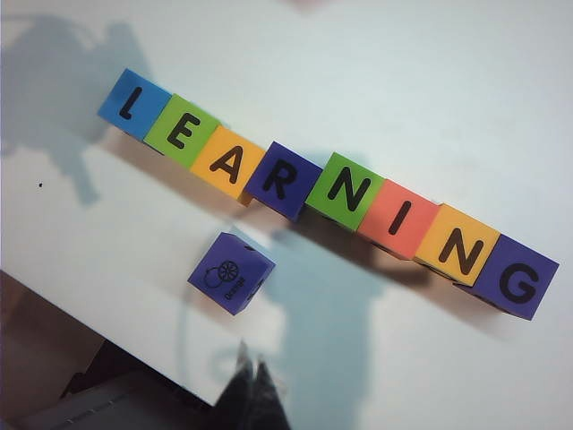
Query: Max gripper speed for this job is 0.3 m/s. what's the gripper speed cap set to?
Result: The gripper speed is capped at 0.3 m/s.
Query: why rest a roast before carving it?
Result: Resting lets the juices settle so the meat stays moist when cut.
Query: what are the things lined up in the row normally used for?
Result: Teaching kids letters and spelling
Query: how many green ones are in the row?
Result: There are two green ones in the row.
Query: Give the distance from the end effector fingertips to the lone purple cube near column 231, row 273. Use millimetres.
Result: 257 mm
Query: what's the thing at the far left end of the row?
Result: Blue letter L block
